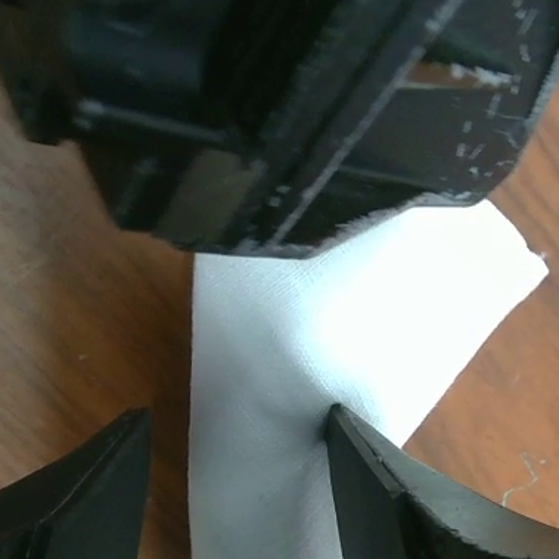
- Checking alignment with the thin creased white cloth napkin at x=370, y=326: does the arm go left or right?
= right
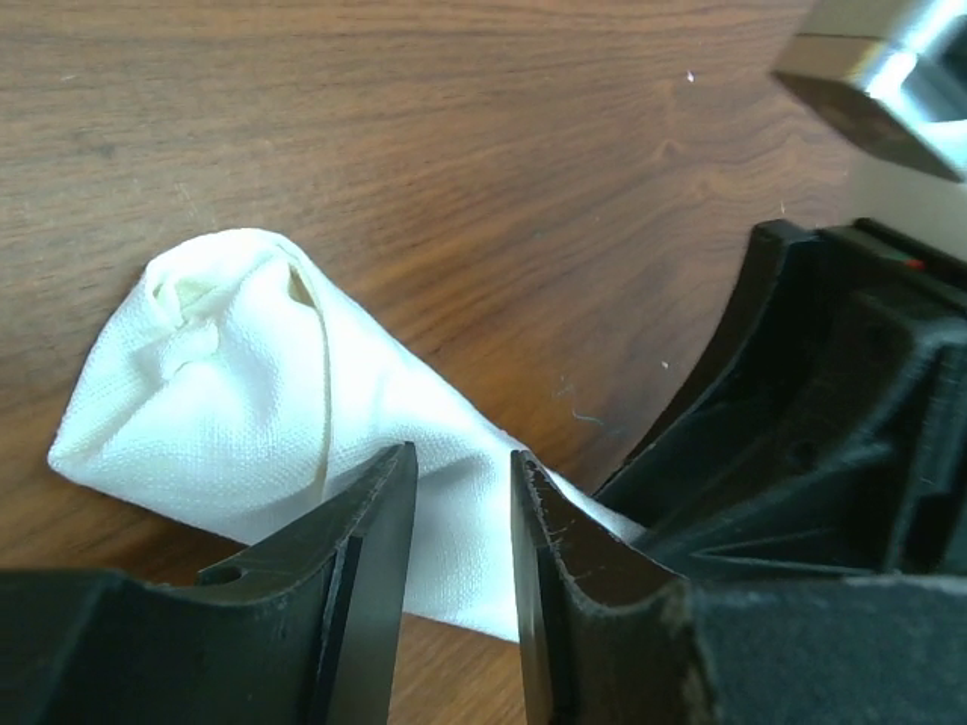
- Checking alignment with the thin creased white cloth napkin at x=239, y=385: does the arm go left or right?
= left
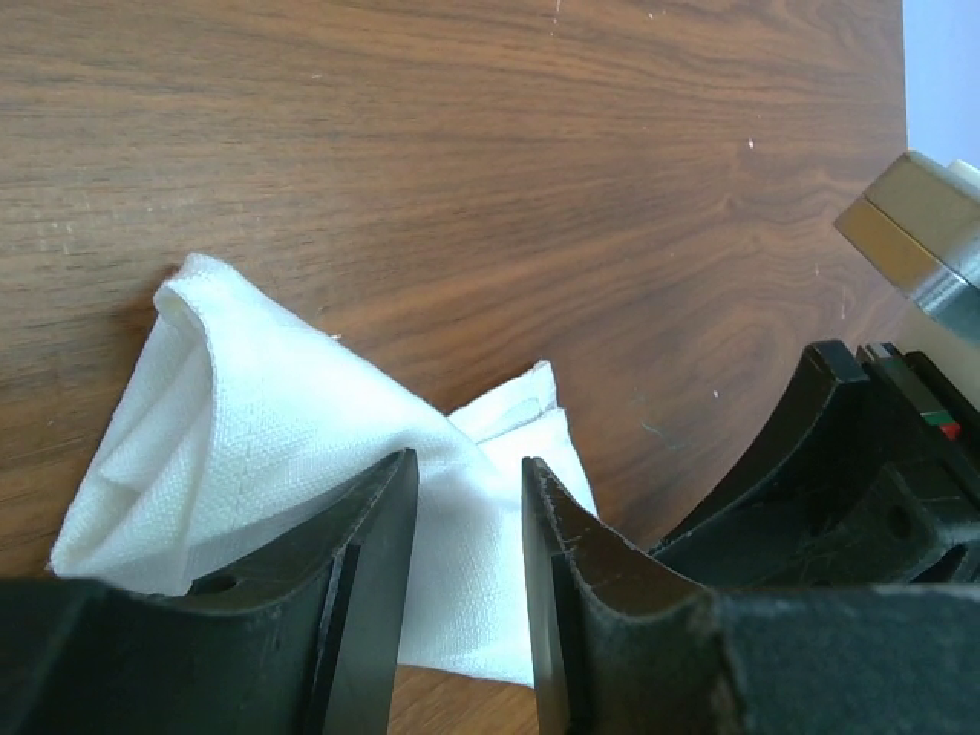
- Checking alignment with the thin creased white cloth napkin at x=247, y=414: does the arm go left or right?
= left
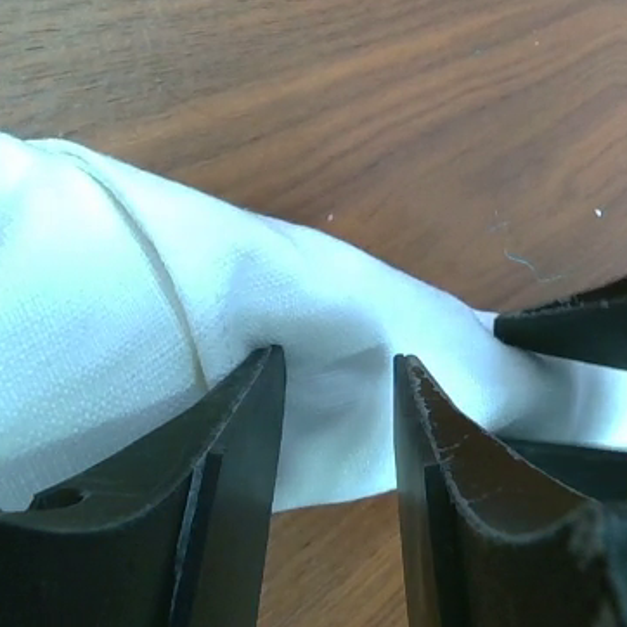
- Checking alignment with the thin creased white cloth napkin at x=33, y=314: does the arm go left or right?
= left
